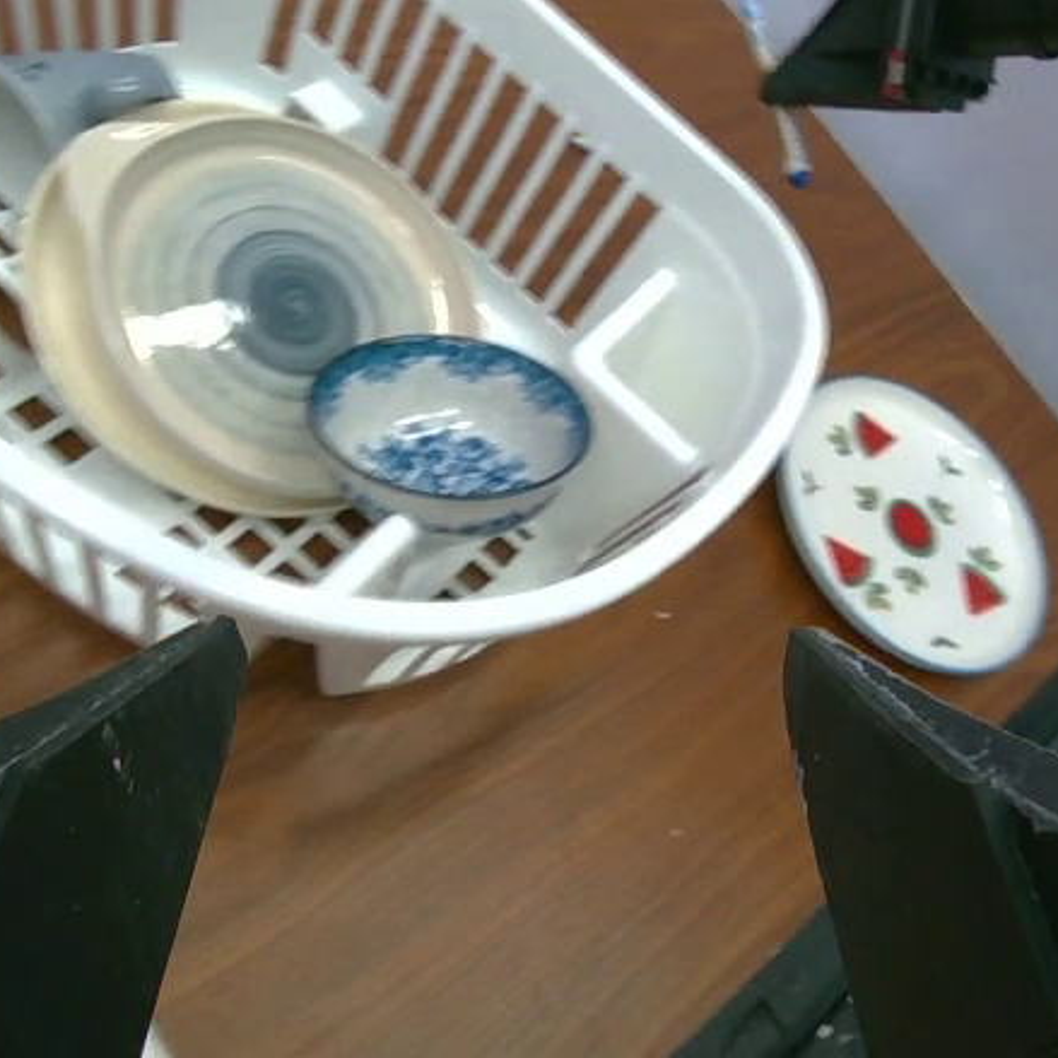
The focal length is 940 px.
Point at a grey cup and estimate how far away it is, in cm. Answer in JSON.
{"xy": [51, 104], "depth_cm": 40.5}
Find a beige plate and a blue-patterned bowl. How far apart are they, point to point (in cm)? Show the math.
Beige plate: at (232, 285), depth ≈ 42.8 cm
Blue-patterned bowl: at (449, 418), depth ≈ 44.6 cm
Gap in the image plane ≈ 11.4 cm
Depth gap = 44.6 - 42.8 = 1.8 cm
Straight-line distance = √(gap in the image plane² + depth gap²) = √(11.4² + 1.8²) = 11.5 cm
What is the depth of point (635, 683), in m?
0.477
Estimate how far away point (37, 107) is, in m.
0.402
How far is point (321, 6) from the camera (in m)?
0.505
